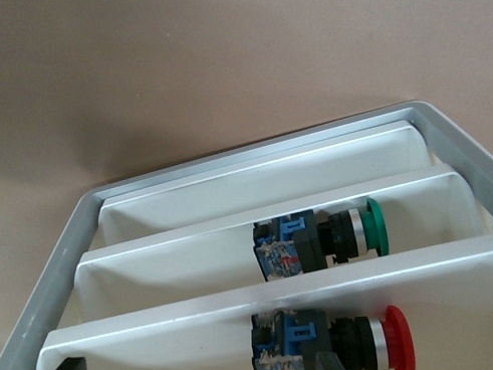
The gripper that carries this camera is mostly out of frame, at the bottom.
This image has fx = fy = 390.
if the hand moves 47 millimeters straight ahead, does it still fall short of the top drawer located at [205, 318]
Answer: no
